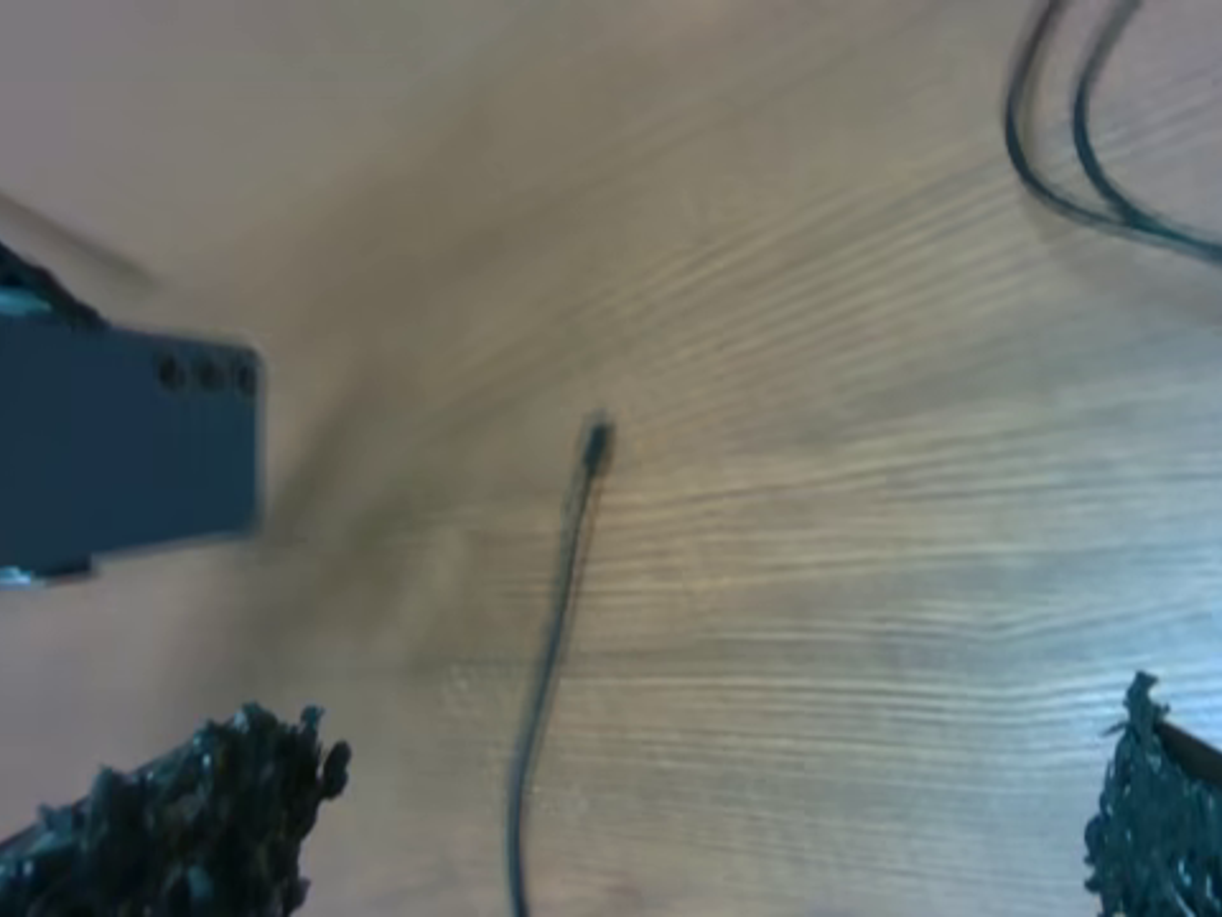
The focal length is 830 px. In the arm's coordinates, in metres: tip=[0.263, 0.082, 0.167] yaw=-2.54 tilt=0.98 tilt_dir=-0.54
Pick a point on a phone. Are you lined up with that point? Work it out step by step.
Phone: pixel (72, 459)
Where the gripper would land if lowered vertically: (1054, 802)
Error right in the picture ~ -0.236 m
Error up in the picture ~ 0.094 m
Picture right, in the arm's axes = (cos(yaw), sin(yaw)) = (cos(-2.54), sin(-2.54)) = (-0.824, -0.566)
Picture up, in the arm's axes = (-sin(yaw), cos(yaw)) = (0.566, -0.824)
Move = error right * picture right + error up * picture up = -0.236 * (-0.824, -0.566) + 0.094 * (0.566, -0.824) = (0.248, 0.056) m
Goal = tip + move = (0.263, 0.082) + (0.248, 0.056) = (0.511, 0.138) m
Length of the move = sqrt(0.248**2 + 0.056**2) = 0.254 m
Lined up (within 0.02 m)? 0.254 >= 0.02, so no
